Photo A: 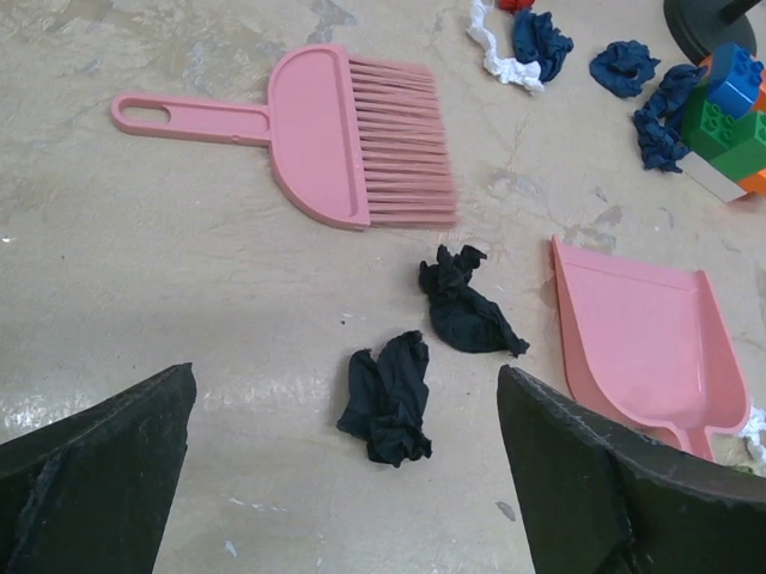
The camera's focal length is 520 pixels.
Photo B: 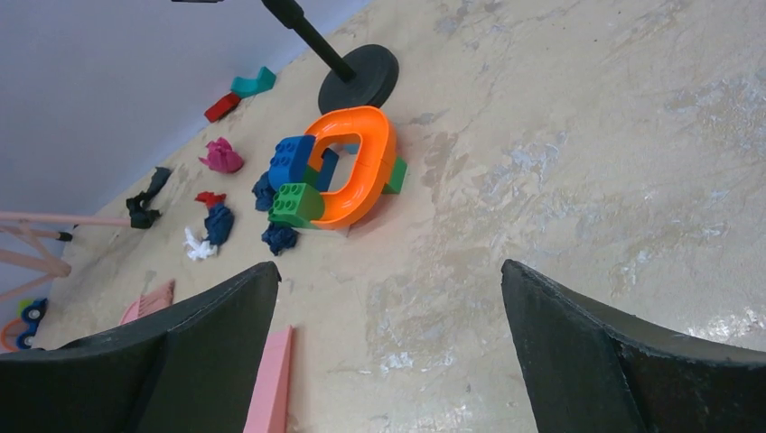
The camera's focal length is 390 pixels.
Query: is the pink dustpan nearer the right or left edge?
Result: left
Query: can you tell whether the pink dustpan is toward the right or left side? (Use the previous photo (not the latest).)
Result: right
